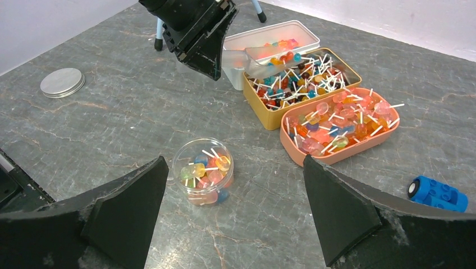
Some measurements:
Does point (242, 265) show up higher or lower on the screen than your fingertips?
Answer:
In the picture, point (242, 265) appears lower than the fingertips.
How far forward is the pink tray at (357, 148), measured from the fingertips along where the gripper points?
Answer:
I'd say 5.4 inches.
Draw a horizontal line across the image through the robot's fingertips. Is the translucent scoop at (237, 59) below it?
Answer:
Nope.
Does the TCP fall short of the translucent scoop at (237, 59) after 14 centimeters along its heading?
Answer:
Yep
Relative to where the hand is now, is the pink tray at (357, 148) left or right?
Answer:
I'd say right.
